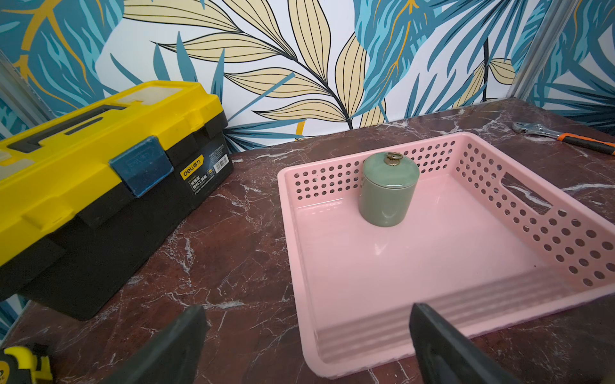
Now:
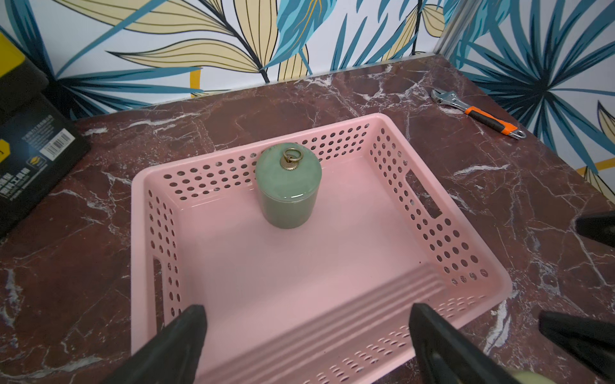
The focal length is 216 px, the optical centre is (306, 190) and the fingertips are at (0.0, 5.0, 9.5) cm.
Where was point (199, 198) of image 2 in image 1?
[310, 199]
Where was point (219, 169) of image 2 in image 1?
[330, 173]
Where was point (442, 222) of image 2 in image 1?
[555, 215]
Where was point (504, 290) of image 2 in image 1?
out of view
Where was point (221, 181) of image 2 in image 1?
[329, 185]
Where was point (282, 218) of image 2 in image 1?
[385, 209]
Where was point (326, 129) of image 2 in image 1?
[416, 144]
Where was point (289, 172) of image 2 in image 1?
[392, 167]
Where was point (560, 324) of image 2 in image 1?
out of view
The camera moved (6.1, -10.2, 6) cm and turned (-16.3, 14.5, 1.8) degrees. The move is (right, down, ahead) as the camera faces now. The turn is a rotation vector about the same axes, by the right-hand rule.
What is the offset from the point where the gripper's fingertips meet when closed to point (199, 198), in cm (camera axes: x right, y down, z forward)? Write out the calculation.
In image 1: (310, 199)
Lens distortion: small
Without the rotation = (310, 199) rotated by (16.3, -14.5, -1.8) degrees = (253, 136)
Parallax in y = 136 - 198 = -62 px
Pixels from centre = 136 - 190 = -54 px
Depth = (focal length * move down - pixels from centre * move ahead) / parallax = (216 * (-10.2) - (-54) * 6) / (-62) = (-2203.2 - (-324)) / (-62) = -1879.2 / (-62) = 30.3 cm
Right of the camera ~ -15.2 cm
Down from the camera ~ 1.0 cm
Offset = (right, down, depth) - fingertips = (-15.2, 1.0, 30.3) - (0.0, 5.0, 9.5) = (-15.2, -4.0, 20.8) cm
Between the fingers? no
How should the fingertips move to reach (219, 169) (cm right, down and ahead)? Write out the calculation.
In image 1: (330, 173)
Lens distortion: small
Without the rotation = (330, 173) rotated by (16.3, -14.5, -1.8) degrees = (273, 107)
Parallax in y = 107 - 169 = -62 px
Pixels from centre = 107 - 190 = -83 px
Depth = (focal length * move down - pixels from centre * move ahead) / parallax = (216 * (-10.2) - (-83) * 6) / (-62) = (-2203.2 - (-498)) / (-62) = -1705.2 / (-62) = 27.5 cm
Right of the camera ~ -11.1 cm
Down from the camera ~ -2.5 cm
Offset = (right, down, depth) - fingertips = (-11.1, -2.5, 27.5) - (0.0, 5.0, 9.5) = (-11.1, -7.5, 18.0) cm
Between the fingers? no
